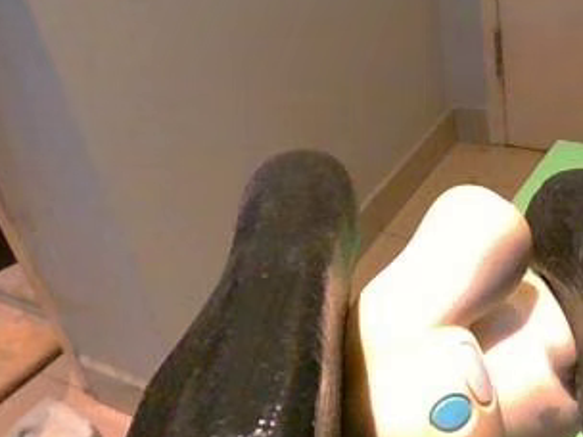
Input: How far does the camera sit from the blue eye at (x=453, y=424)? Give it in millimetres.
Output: 76 millimetres.
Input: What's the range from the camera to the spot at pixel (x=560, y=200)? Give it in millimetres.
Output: 91 millimetres.
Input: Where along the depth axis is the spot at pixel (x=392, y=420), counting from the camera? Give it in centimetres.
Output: 7.6 centimetres.
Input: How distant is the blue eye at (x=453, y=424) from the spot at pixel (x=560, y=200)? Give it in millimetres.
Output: 32 millimetres.
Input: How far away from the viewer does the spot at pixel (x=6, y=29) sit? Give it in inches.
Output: 34.4 inches.
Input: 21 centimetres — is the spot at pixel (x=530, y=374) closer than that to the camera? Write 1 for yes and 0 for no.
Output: 1
